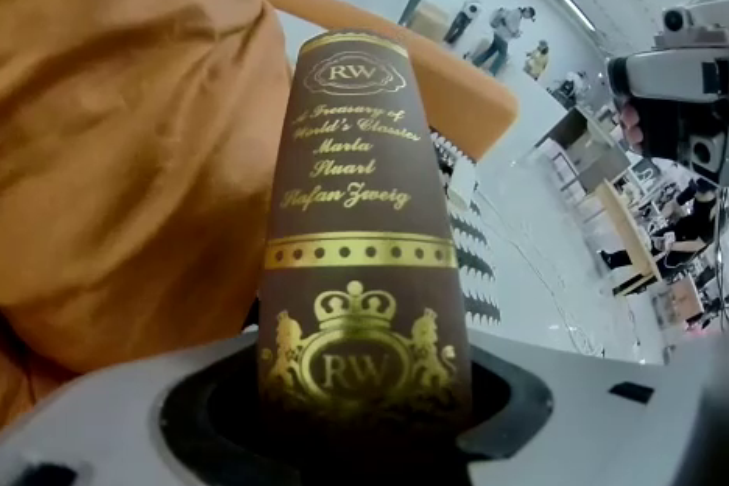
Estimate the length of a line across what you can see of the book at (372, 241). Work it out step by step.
Real size ≈ 6.5 cm
Edge pixels: (265, 250), (451, 236)
Apparent size = √((451 − 265)² + (250 − 236)²) = 187 px
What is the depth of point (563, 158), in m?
2.29
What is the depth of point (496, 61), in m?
3.49
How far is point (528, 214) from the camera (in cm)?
129.9
